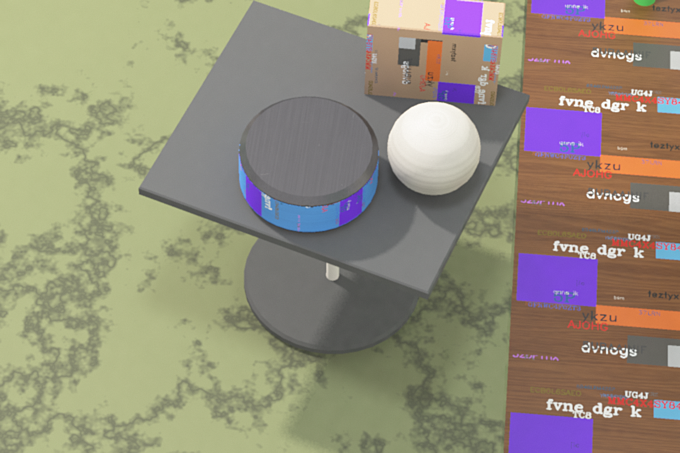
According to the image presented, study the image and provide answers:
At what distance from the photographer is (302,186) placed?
156.5 cm

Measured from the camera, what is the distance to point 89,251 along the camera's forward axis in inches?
69.49

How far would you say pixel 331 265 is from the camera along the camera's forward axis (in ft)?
5.683

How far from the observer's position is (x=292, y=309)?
1730mm

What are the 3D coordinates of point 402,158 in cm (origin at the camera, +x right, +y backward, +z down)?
(3.8, -157.4, -4.1)

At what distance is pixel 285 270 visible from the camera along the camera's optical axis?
1.750 meters

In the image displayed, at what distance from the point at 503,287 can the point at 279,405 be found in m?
0.178

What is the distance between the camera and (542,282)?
288.4 centimetres

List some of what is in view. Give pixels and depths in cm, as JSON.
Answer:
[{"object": "ball", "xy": [433, 148], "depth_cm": 156.5}]

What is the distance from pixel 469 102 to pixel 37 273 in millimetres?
323

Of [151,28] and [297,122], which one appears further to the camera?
[151,28]

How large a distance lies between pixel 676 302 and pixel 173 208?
3.905ft

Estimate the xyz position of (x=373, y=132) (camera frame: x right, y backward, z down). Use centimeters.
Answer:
(2.1, -159.6, -5.8)

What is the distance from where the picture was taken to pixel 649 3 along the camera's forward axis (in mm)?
3130

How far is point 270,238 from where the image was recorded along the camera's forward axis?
62.55 inches

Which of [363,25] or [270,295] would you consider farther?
[363,25]

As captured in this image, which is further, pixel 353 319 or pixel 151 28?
pixel 151 28

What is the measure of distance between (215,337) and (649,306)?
47.94 inches
